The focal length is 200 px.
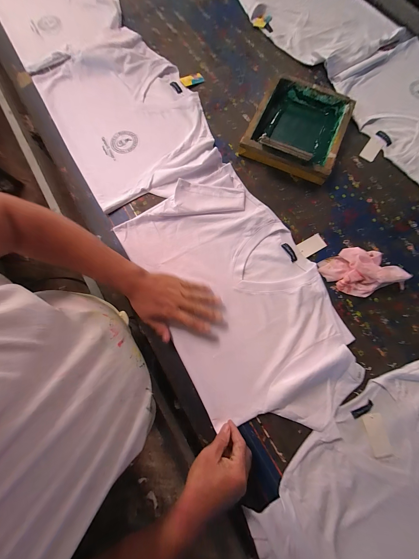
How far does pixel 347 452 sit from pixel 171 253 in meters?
0.544

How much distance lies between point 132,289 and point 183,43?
2.638 ft

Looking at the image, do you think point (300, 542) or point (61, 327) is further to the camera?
point (300, 542)

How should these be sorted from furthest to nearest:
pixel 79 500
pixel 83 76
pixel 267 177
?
pixel 83 76 → pixel 267 177 → pixel 79 500

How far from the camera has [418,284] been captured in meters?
0.483

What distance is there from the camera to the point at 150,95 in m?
0.599

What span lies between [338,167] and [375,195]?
0.393 ft

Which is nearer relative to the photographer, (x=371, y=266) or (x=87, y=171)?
(x=371, y=266)

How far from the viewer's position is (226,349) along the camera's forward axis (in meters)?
0.445

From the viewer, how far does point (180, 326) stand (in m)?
0.424

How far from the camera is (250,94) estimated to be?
0.589 meters

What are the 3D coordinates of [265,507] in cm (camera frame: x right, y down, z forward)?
(10.1, 41.2, 37.6)

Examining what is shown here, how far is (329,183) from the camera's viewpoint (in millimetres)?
532

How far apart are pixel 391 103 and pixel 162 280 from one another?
32.39 inches

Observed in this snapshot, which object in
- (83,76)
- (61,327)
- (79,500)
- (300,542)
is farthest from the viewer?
(83,76)

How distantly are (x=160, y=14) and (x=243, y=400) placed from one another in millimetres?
1179

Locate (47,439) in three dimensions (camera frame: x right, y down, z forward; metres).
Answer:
(-0.153, 0.150, 0.197)

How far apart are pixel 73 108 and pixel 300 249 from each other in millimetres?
753

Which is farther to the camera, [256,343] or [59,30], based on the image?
[59,30]

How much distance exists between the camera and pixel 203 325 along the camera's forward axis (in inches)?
16.41

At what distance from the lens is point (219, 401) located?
0.418 meters

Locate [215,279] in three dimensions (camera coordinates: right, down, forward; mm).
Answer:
(13, -1, 474)

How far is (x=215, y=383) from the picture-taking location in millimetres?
428
